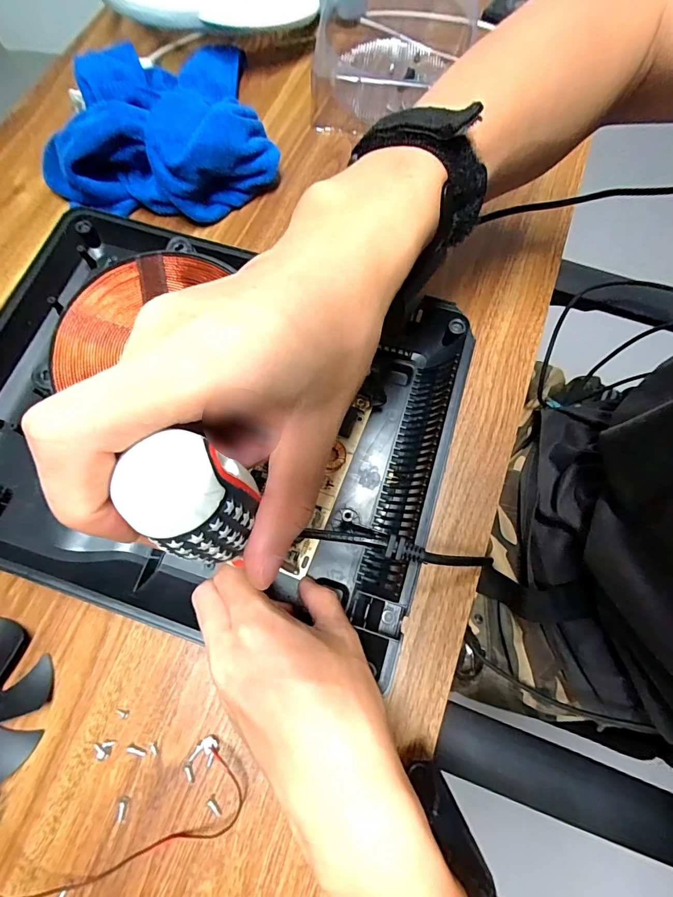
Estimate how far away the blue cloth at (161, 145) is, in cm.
40.2
